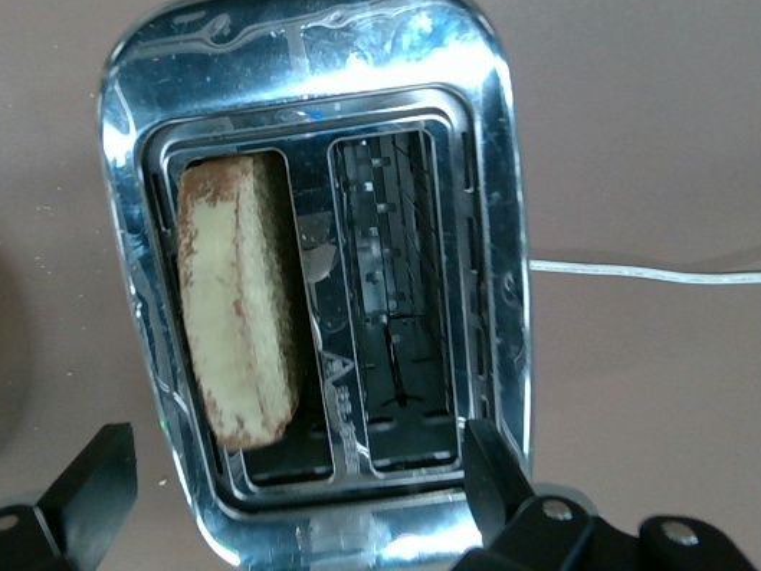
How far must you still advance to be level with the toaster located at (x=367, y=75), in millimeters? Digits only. 35
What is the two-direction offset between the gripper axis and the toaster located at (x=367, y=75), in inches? 0.8 right, 4.2 up
